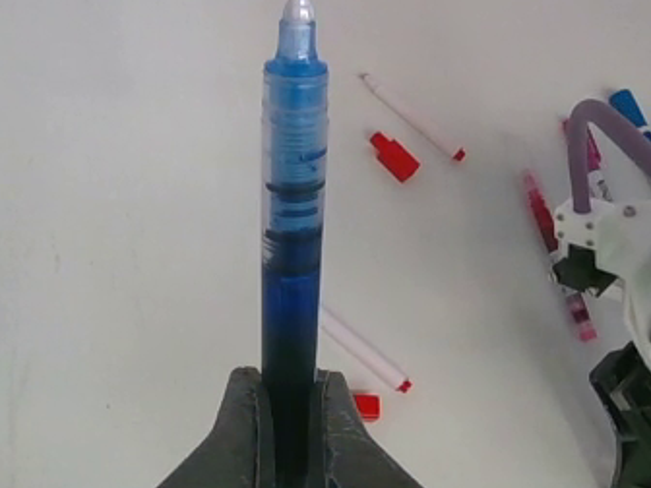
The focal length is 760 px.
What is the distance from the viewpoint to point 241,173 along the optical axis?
449mm

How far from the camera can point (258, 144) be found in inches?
18.11

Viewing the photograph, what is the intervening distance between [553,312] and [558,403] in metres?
0.057

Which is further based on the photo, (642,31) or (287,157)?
(642,31)

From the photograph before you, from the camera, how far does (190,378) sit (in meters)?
0.391

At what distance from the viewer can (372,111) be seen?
0.491 metres

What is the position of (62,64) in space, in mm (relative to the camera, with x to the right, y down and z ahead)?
(-156, -106, 448)

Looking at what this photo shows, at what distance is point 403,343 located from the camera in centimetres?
43.1

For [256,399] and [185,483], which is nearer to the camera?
[185,483]

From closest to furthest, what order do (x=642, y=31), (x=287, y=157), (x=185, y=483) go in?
(x=185, y=483) < (x=287, y=157) < (x=642, y=31)

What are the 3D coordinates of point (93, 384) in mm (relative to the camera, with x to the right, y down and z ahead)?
(-118, 72, 377)

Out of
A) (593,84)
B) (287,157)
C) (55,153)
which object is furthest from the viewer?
(593,84)

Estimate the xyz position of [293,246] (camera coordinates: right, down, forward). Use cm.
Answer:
(-0.5, 0.1, 12.3)

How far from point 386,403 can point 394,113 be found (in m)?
0.191

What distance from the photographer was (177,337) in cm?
39.8

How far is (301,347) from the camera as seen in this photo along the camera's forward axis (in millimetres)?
129

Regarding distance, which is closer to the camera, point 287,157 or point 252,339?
point 287,157

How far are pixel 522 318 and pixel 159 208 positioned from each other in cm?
22.5

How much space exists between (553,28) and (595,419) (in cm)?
28.7

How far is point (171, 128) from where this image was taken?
0.449 metres

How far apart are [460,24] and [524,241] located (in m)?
0.166

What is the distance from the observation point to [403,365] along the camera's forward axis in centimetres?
42.6

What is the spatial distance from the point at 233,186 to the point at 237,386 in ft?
1.054
